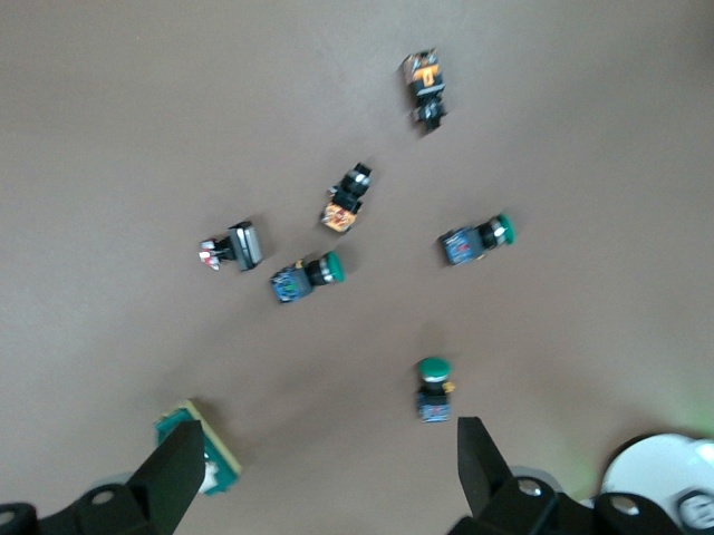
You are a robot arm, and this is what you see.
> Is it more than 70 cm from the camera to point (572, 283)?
no
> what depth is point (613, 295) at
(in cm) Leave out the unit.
54.8
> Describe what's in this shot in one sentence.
Six small dark objects with colorful printed ends, some with green caps, lie scattered on a plain grayish surface, with black gripper fingers, a teal box-like item and a rounded white object near the bottom.
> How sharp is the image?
Slightly blurry, soft detail
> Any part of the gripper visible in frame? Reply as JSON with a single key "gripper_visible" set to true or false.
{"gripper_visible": true}
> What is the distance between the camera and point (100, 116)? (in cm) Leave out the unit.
45.0
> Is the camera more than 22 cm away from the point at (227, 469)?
yes
